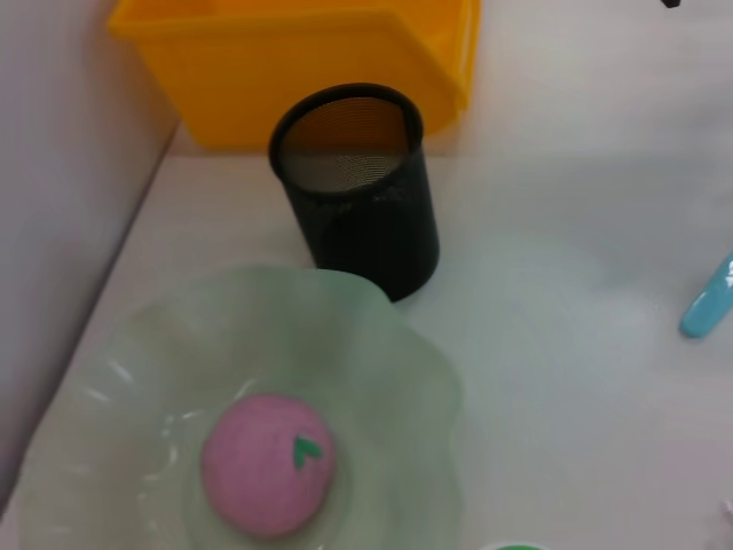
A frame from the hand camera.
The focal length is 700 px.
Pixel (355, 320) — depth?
Approximately 37 cm

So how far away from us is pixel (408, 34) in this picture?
Approximately 41 cm

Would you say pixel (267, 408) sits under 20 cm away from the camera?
Nope

